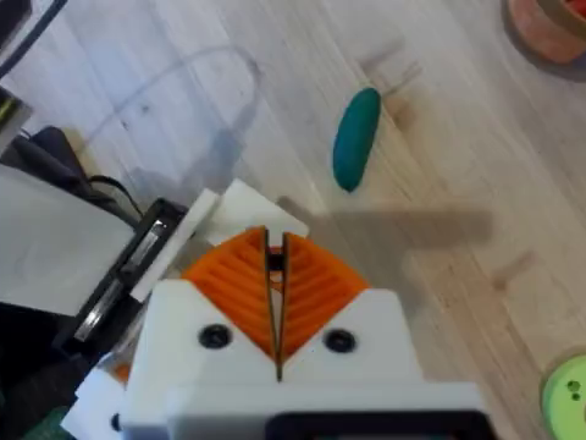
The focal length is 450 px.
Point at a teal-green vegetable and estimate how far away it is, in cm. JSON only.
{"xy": [355, 137], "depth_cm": 38.3}
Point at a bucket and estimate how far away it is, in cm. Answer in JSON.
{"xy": [576, 31], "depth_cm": 31.1}
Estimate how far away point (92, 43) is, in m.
0.452
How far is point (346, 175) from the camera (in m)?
0.390
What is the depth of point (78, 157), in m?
0.453
